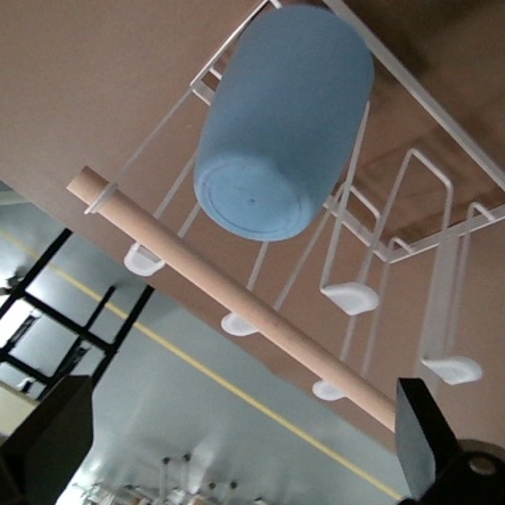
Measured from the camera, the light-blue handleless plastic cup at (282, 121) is 22.0 centimeters away.
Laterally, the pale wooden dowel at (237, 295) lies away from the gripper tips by 1.0 centimeters left.
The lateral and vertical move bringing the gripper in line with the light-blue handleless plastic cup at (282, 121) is 1.2 centimeters right and 8.7 centimeters up.
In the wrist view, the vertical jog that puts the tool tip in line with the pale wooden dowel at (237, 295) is 0.5 centimeters up.
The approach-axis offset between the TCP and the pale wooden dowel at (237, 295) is 8.3 centimeters.
